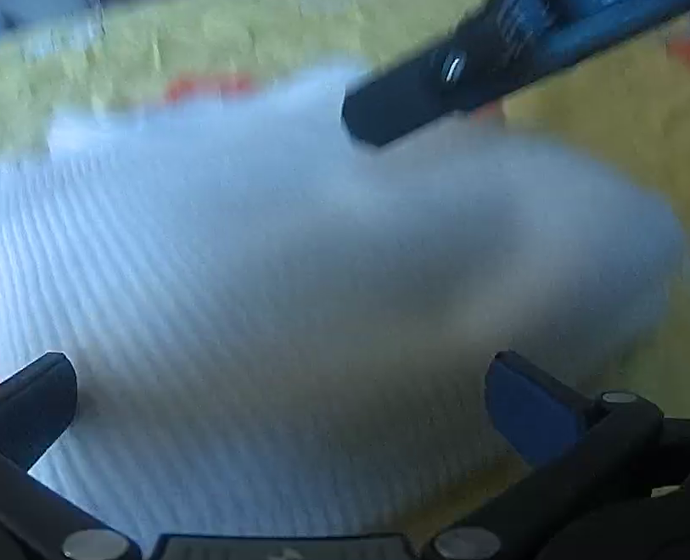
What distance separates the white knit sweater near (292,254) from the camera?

0.178 m

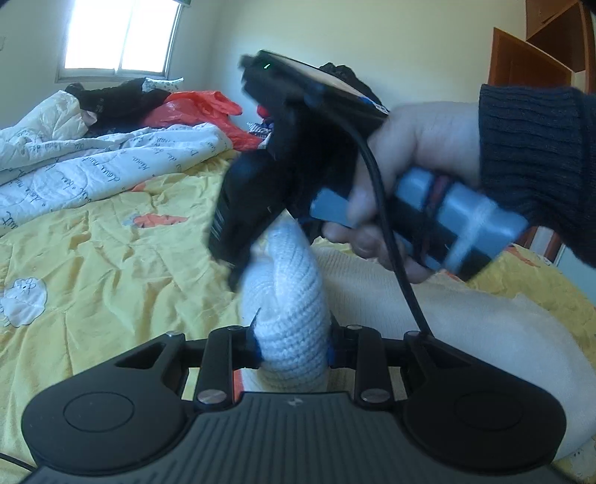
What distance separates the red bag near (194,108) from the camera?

0.850 m

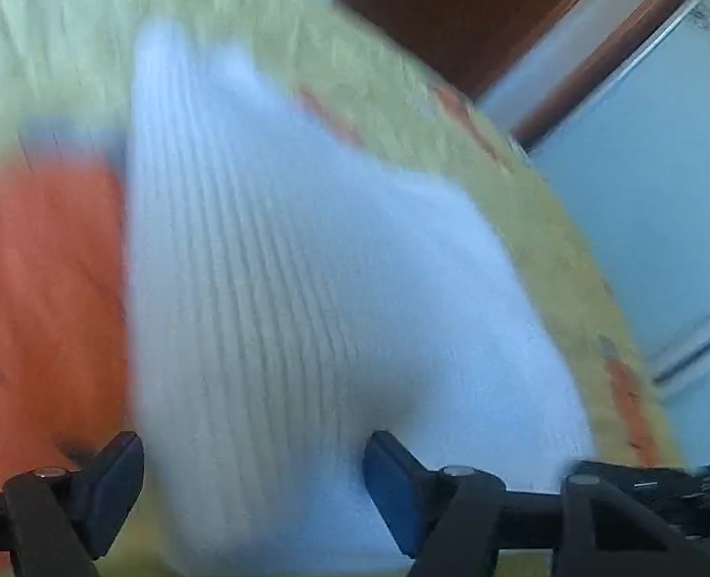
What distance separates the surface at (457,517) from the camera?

0.085 m

